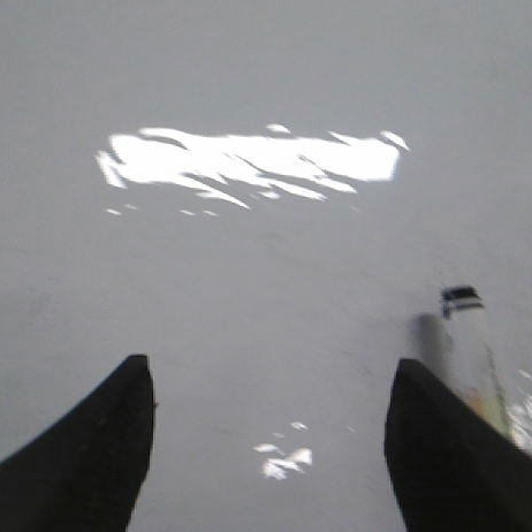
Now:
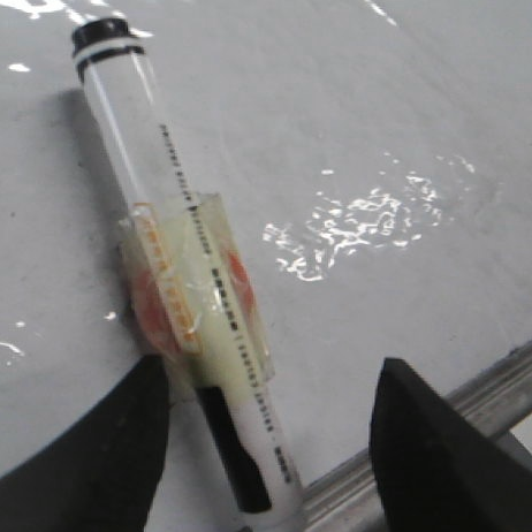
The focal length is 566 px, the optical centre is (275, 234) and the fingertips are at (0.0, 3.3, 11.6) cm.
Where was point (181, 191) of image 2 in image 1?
[493, 384]
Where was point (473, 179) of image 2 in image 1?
out of view
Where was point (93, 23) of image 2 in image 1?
[460, 290]
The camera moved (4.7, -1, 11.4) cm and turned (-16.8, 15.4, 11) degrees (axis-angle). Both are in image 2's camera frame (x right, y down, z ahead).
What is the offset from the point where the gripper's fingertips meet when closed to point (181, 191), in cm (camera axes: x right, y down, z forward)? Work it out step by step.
Same point in image 1: (493, 384)
Lens distortion: small
Corrected for the turn = (493, 384) rotated by (16.8, -15.4, -11) degrees = (335, 184)
Shift in x = 335 - 181 = 154 px
Pixels from centre = 335 - 275 = 60 px
Depth = (focal length · move right - pixels from centre · move ahead) / shift = (566 · 4.7 - 60 · 11.4) / 154 = (2660.2 - 684) / 154 = 1976.2 / 154 = 12.8 cm
Right of the camera = (x - centre x) · depth / focal length = (181 - 275) · 12.8 / 566 = -2.1 cm
Down from the camera = (y - centre y) · depth / focal length = (191 - 234) · 12.8 / 566 = -1.0 cm
From the fingertips = (right, down, depth) - fingertips = (-2.1, -1.0, 12.8) - (0.0, 3.3, 11.6) = (-2.1, -4.3, 1.2) cm
Between the fingers? no
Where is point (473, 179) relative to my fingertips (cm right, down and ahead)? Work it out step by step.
Same point in image 1: out of view, so can't triangulate
Depth by eye ≈ 21.3 cm
Right of the camera = (x - centre x) · depth / focal length = (473 - 275) · 21.3 / 566 = 7.5 cm
Down from the camera = (y - centre y) · depth / focal length = (179 - 234) · 21.3 / 566 = -2.1 cm
From the fingertips = (right, down, depth) - fingertips = (7.5, -2.1, 21.3) - (0.0, 3.3, 11.6) = (7.5, -5.4, 9.7) cm
Between the fingers? no
